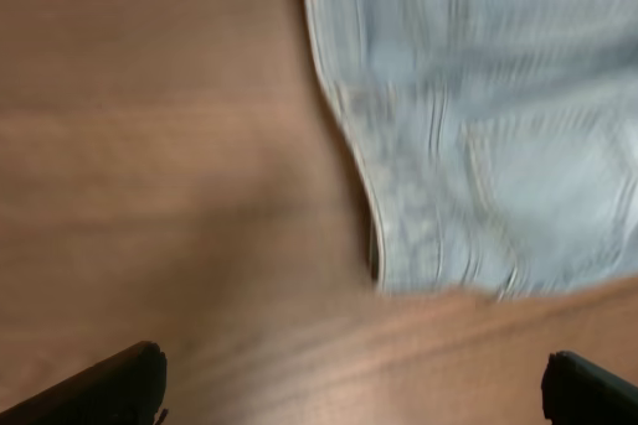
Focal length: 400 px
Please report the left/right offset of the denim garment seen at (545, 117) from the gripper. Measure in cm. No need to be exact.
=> Relative to the jaws, the side-to-side position of the denim garment seen at (545, 117) is 14 cm right.
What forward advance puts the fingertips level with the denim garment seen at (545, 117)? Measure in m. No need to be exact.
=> For the fingertips to be even with the denim garment seen at (545, 117), the arm must advance 0.23 m.
